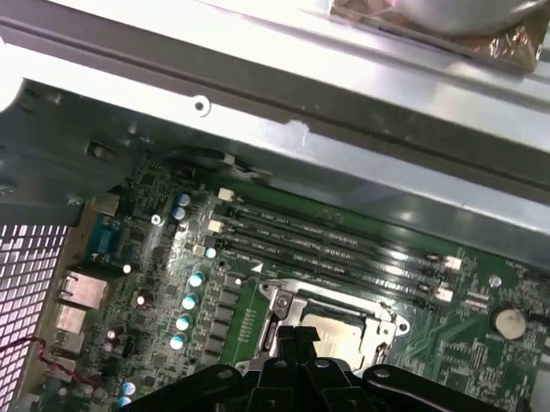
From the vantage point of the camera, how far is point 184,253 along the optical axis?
0.226 meters

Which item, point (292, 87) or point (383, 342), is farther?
point (383, 342)

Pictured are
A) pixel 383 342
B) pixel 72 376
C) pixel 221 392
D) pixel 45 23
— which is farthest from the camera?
pixel 383 342

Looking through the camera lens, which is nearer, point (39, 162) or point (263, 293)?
point (39, 162)

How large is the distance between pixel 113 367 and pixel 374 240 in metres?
0.190

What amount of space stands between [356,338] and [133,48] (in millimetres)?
203

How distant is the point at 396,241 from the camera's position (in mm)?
227

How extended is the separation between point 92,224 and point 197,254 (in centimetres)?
6.7

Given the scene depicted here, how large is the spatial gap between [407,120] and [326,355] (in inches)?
7.03

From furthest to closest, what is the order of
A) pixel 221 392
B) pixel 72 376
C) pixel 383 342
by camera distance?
1. pixel 383 342
2. pixel 72 376
3. pixel 221 392

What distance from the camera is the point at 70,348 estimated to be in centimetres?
20.7

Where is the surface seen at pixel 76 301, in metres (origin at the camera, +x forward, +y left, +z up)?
(0.194, 0.114, -0.052)

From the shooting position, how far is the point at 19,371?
18.3 cm

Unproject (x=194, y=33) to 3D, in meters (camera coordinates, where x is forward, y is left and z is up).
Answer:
(0.078, 0.018, 0.041)

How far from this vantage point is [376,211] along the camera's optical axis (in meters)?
0.198

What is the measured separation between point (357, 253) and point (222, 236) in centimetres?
9.0

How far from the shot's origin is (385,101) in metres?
0.078

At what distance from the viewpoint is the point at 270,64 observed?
7.8 centimetres

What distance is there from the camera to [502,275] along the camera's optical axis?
0.751 feet

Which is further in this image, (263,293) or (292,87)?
(263,293)

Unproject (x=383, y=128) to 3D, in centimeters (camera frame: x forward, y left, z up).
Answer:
(7.7, -2.5, 1.9)

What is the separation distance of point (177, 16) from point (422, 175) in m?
0.068

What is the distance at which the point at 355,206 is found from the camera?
0.207m
